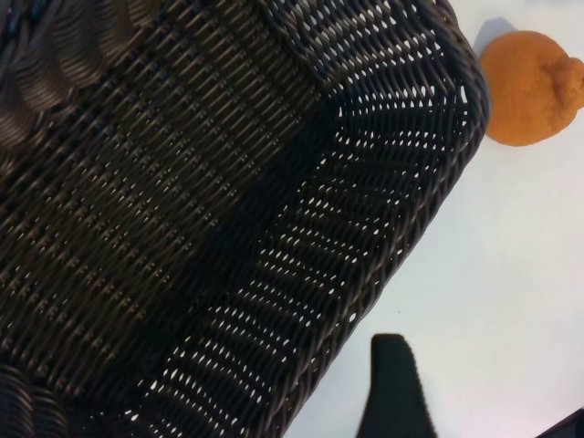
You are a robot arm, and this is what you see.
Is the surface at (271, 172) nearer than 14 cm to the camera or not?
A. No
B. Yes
A
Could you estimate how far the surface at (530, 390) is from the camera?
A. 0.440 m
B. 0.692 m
A
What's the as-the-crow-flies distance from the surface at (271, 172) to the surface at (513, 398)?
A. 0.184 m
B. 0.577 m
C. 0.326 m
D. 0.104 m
C
